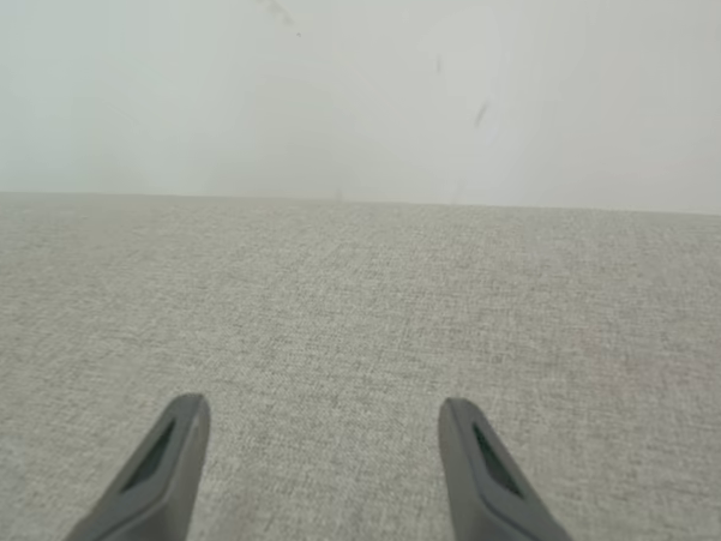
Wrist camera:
Operator: does point column 152, row 370 sit closer to the lens than point column 229, row 527 does
A. Yes B. No
Robot: B
Operator: What's the extra depth of point column 64, row 132 beyond point column 398, row 126?
A. 14.3 centimetres B. 8.0 centimetres
Robot: B
Operator: How far does the pale wall at pixel column 404, row 42 lie from the point of view of this shot?
A. 26.9 centimetres B. 44.4 centimetres C. 16.3 centimetres D. 9.9 centimetres
Robot: B
Operator: Could you figure out which of point column 240, row 1 and point column 294, row 395 is farther away?
A. point column 294, row 395 B. point column 240, row 1
Robot: B
Operator: What is the direct line distance between point column 152, row 370 and the pale wall at pixel column 404, row 42?
A. 261.1 centimetres B. 68.9 centimetres C. 134.1 centimetres D. 35.4 centimetres
Robot: D
Operator: How far away does point column 337, row 316 sit from the point where this was shot?
A. 9.1 centimetres B. 4.6 centimetres C. 35.5 centimetres D. 18.0 centimetres
Robot: D
